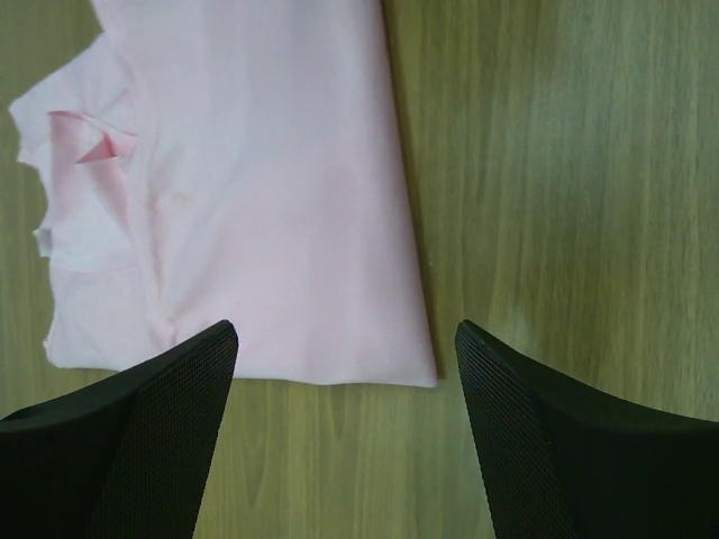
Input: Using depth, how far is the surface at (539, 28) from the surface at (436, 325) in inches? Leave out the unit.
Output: 5.0
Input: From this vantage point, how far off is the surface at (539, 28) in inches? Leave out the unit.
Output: 6.6
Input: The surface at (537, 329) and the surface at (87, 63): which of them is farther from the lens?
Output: surface at (87, 63)
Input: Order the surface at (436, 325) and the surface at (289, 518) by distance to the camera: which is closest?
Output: surface at (436, 325)
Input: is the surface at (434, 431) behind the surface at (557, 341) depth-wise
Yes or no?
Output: Yes
